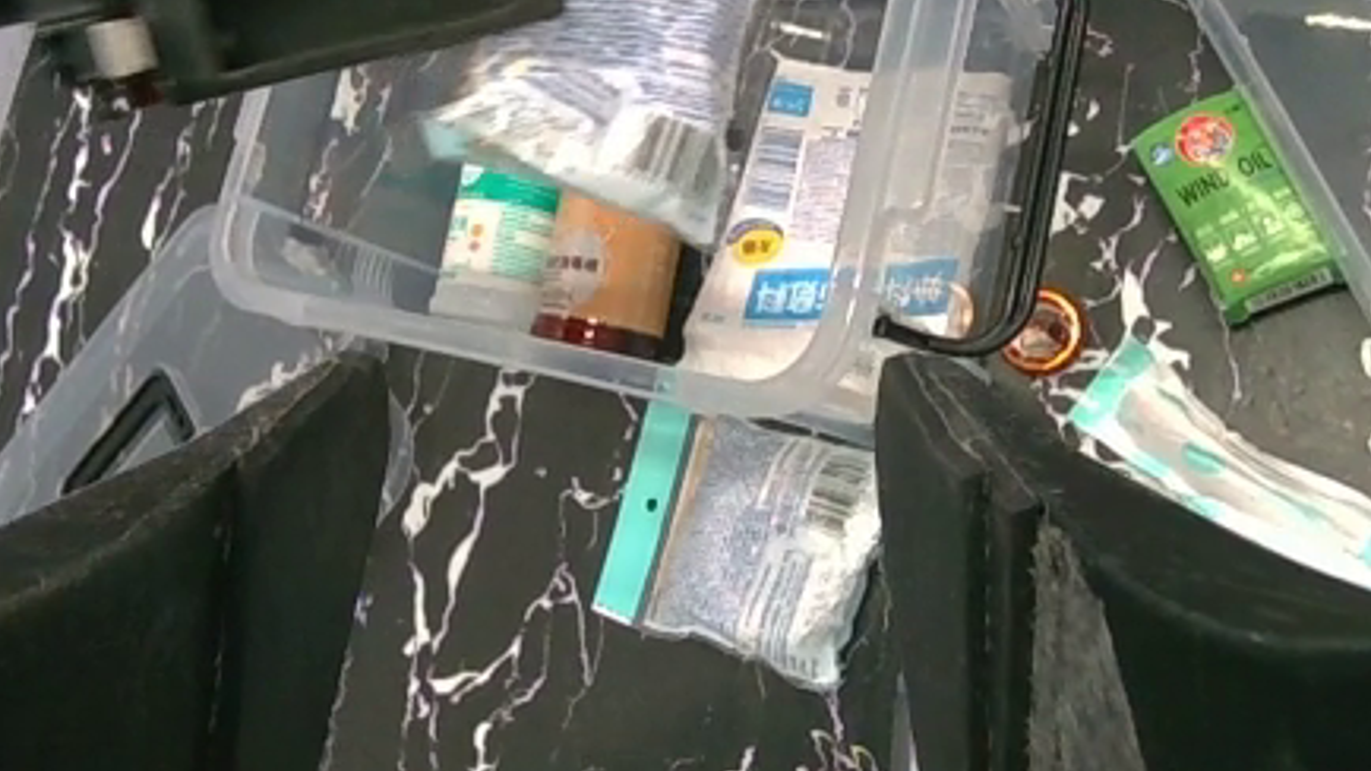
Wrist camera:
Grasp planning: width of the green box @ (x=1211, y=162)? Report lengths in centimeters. ~2.9 centimeters.
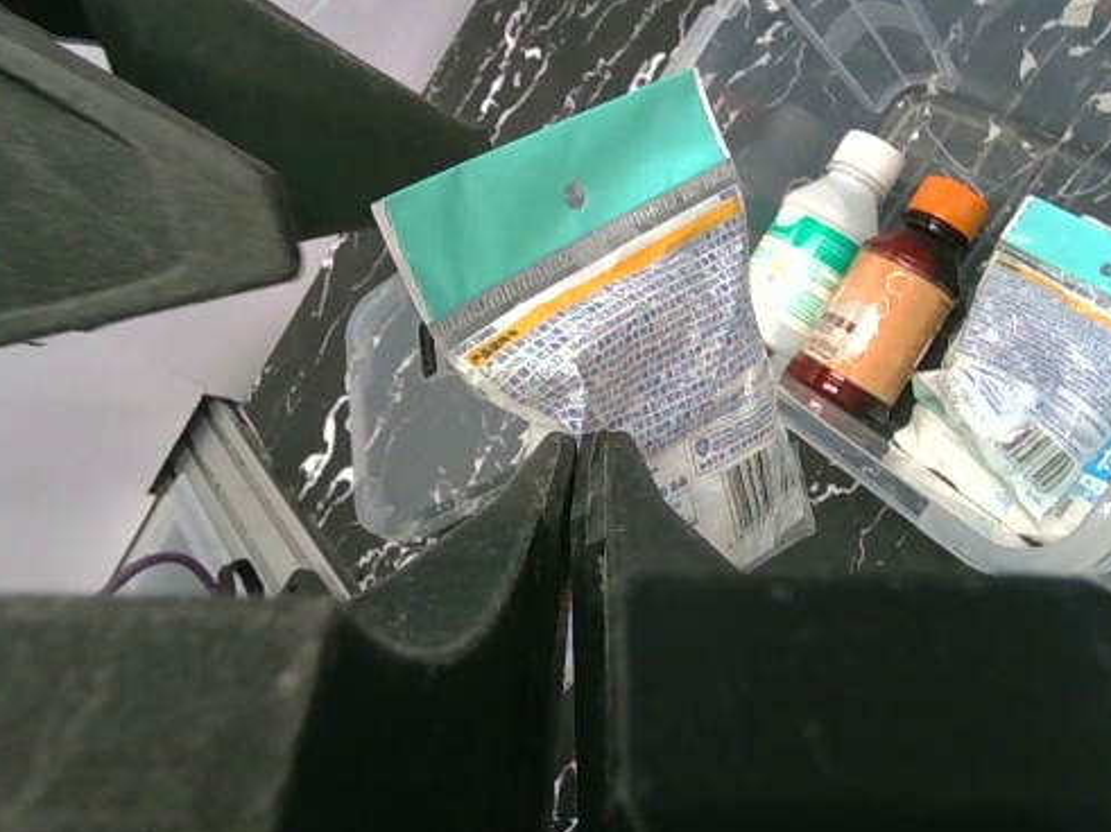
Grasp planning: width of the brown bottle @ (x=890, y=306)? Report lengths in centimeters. ~4.1 centimeters.
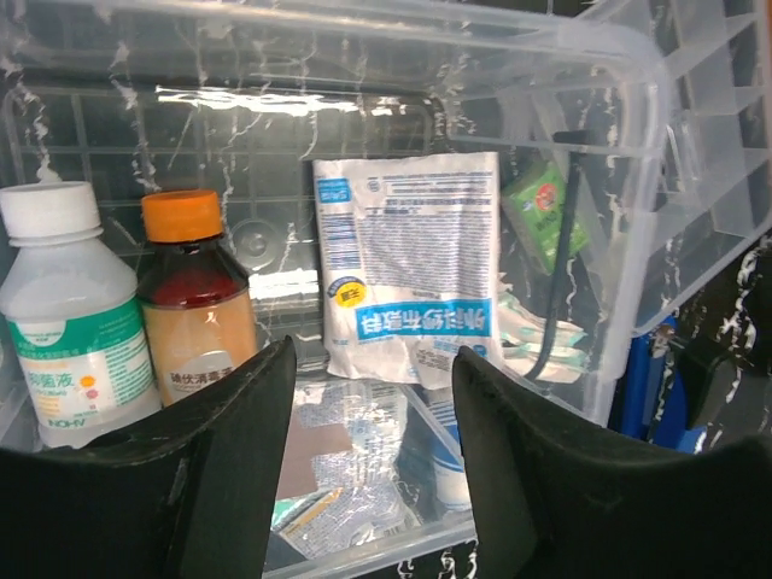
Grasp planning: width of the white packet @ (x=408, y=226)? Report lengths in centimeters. ~8.2 centimeters.
